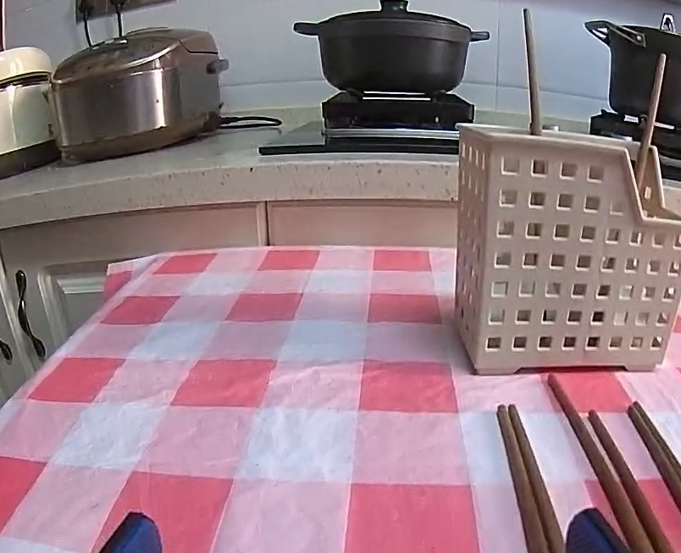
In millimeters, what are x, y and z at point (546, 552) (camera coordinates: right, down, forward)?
(85, 110, 179)

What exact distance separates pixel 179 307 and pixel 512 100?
2.921 ft

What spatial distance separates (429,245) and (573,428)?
0.33 meters

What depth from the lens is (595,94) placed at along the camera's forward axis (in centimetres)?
101.7

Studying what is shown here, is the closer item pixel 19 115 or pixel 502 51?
pixel 19 115

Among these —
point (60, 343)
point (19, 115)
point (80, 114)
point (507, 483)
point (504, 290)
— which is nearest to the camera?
point (507, 483)

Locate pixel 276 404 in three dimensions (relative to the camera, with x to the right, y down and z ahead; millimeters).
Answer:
(-37, 73, 293)

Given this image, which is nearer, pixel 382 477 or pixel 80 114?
pixel 382 477

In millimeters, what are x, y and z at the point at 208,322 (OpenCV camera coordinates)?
(-104, 34, 403)

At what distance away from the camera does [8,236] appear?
1.958 ft

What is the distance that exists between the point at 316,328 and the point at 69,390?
184 mm

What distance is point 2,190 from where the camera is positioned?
0.65 meters

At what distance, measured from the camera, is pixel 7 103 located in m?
0.77

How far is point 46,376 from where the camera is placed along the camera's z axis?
0.33 m

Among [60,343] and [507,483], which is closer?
[507,483]

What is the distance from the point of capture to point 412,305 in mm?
420

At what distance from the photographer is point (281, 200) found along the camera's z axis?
54.1 centimetres

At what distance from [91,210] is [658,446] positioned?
590 millimetres

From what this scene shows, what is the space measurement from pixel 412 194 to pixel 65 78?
591 mm

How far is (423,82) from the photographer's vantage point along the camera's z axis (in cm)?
72.3

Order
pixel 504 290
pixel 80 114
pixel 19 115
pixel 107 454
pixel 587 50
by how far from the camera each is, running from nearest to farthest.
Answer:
pixel 107 454 → pixel 504 290 → pixel 80 114 → pixel 19 115 → pixel 587 50

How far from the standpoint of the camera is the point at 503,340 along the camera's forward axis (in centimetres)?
30.6

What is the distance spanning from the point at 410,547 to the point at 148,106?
0.75 meters
